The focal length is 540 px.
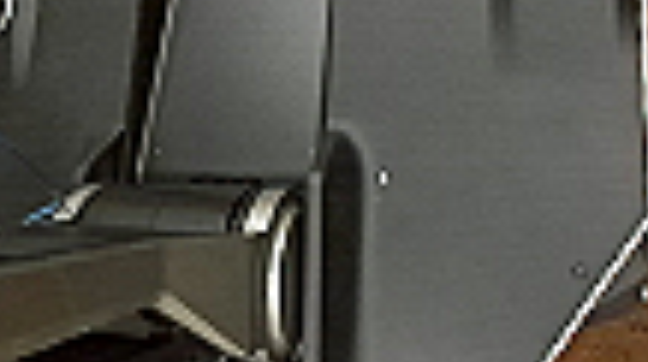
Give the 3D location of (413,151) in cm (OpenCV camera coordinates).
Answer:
(6.7, -2.3, 40.6)

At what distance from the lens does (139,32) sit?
50.5 cm

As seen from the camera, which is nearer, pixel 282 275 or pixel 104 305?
pixel 104 305

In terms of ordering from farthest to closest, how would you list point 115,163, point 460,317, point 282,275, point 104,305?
point 115,163
point 460,317
point 282,275
point 104,305

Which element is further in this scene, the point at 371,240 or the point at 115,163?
the point at 115,163

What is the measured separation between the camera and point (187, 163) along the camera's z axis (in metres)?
0.50

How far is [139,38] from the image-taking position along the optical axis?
0.51 m

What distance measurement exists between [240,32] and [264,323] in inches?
11.52

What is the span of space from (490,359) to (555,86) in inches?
7.79

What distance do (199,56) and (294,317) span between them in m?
0.29

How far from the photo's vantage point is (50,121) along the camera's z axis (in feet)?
1.69

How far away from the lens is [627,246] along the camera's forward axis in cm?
36.5

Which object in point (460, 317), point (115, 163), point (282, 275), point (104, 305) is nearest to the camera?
point (104, 305)

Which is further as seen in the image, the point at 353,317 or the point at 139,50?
the point at 139,50

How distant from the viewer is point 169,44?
1.730 feet

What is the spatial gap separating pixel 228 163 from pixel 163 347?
0.752ft

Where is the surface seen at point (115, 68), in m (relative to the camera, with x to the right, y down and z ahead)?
(-0.198, -0.108, 0.502)

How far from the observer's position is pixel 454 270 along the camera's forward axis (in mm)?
388

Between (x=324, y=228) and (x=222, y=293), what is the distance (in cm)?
10.4

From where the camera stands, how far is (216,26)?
51.6cm

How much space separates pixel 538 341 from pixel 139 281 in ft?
0.90

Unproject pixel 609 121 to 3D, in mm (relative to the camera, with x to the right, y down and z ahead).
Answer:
(196, -41, 374)

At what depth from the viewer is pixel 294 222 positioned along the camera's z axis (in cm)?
35.4
